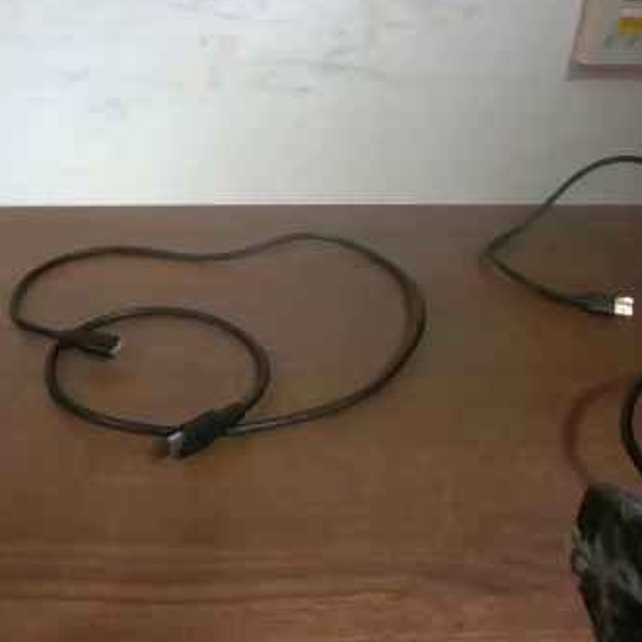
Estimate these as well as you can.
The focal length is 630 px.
With respect to the gripper tips, the lateral displacement of the plug near <205, 428> is 4 cm to the left.
In the gripper's forward direction, the gap from the tips to the plug near <205, 428> measures 20 cm.
